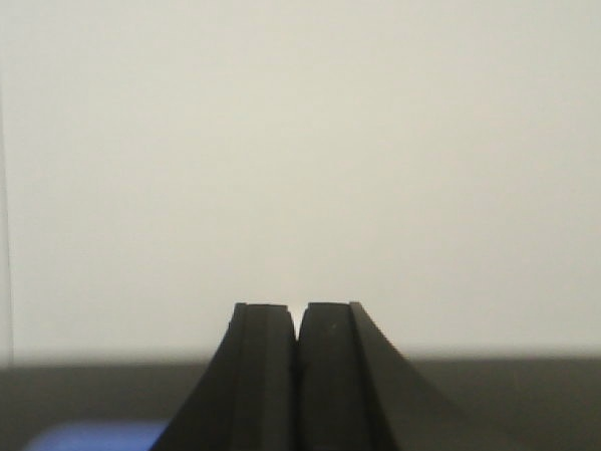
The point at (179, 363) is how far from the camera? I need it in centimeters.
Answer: 88.3 centimeters
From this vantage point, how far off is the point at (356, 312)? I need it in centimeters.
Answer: 10.7 centimeters
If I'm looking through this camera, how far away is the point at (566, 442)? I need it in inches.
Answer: 22.9 inches
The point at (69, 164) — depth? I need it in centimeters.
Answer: 87.7 centimeters
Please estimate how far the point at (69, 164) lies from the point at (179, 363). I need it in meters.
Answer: 0.400 meters
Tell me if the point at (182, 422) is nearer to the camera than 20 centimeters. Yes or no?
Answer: yes
